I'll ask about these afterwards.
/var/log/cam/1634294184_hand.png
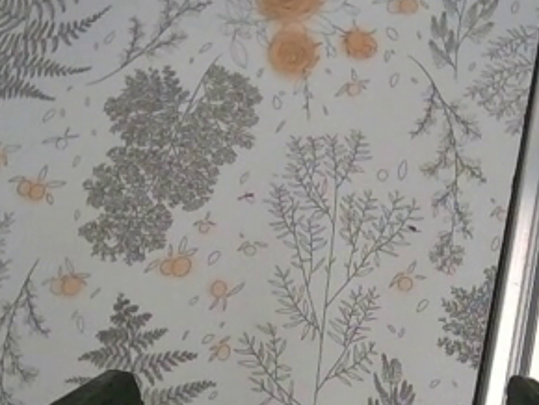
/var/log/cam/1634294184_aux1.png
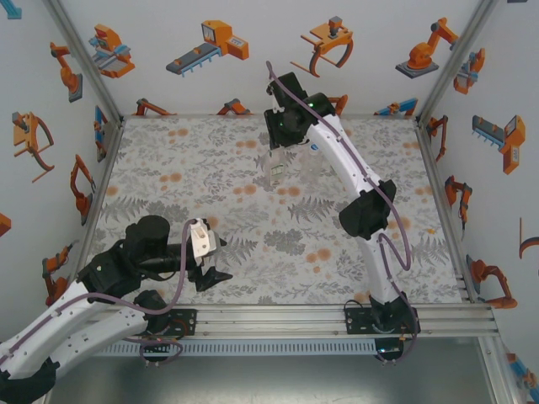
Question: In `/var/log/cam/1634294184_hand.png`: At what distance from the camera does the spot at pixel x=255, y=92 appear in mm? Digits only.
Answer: 427

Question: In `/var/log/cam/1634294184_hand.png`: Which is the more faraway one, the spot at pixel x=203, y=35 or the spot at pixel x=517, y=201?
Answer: spot at pixel x=203, y=35

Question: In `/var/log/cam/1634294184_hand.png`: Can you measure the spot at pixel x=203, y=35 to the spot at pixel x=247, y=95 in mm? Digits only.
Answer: 50

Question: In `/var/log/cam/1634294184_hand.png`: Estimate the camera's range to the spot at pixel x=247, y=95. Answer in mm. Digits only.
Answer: 427

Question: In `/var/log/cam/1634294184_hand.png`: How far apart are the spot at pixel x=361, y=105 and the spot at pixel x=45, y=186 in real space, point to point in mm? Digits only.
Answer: 183

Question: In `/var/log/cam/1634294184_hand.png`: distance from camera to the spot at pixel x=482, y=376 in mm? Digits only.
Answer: 345

